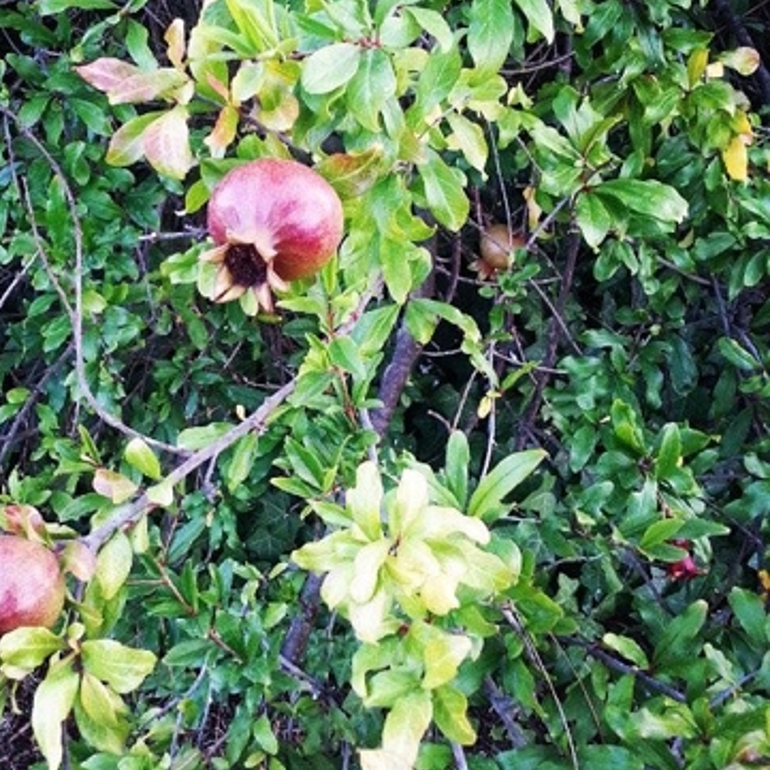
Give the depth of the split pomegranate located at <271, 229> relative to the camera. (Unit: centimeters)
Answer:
Around 80.7cm
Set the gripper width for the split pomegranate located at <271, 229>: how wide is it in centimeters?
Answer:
Around 7.3cm
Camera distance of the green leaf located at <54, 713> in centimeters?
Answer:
Around 80.1cm
